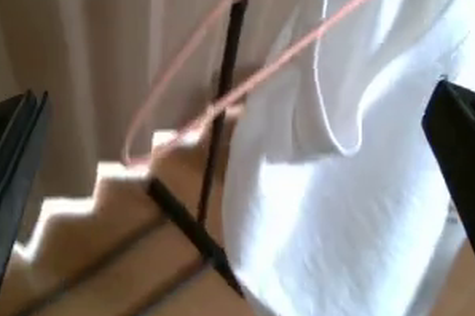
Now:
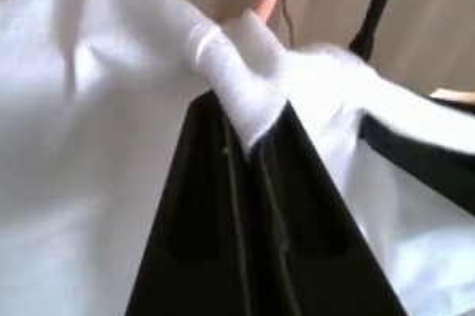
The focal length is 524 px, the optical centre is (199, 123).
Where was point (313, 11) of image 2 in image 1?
out of view
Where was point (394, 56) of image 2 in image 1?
[249, 31]
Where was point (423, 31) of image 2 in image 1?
[268, 1]
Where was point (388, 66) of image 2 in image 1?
[245, 42]
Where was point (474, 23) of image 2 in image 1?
out of view
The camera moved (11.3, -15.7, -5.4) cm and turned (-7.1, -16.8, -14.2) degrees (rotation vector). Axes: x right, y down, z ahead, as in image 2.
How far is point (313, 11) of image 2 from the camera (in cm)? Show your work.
Same point in image 1: out of view, so can't triangulate
Estimated depth ≈ 114.9 cm
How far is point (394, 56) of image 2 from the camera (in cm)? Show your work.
Same point in image 1: (249, 31)
Lens distortion: small
Without the rotation = (249, 31) rotated by (7.1, 16.8, 14.2) degrees = (449, -11)
Disparity in y = -11 - 56 = -67 px
Pixels from centre = -11 - 123 = -134 px
Depth = (focal length * move down - pixels from centre * move ahead) / disparity = (524 * (-15.7) - (-134) * (-5.4)) / (-67) = (-8226.8 - 723.6) / (-67) = -8950.4 / (-67) = 133.6 cm
